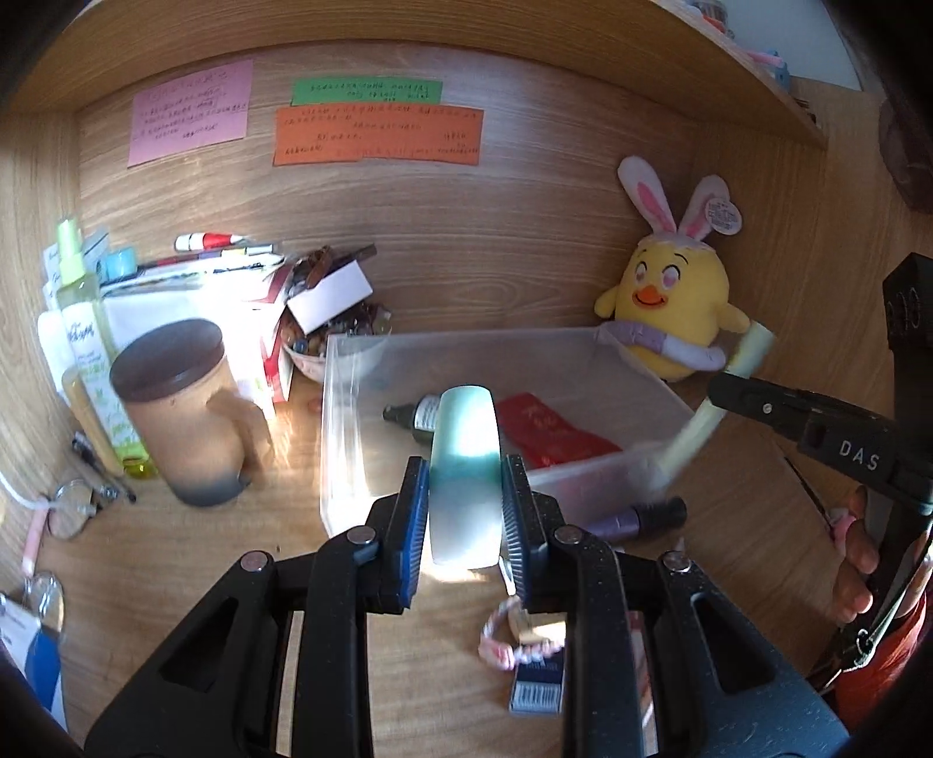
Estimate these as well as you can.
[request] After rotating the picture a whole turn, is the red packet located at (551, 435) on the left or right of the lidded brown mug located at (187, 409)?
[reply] right
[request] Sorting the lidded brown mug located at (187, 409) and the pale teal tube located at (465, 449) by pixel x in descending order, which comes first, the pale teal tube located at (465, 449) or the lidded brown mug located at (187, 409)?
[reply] the pale teal tube
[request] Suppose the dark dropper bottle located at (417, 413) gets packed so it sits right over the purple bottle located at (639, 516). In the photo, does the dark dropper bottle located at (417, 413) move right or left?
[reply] right
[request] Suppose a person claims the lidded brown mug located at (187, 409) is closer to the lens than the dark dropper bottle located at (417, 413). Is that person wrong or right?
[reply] right
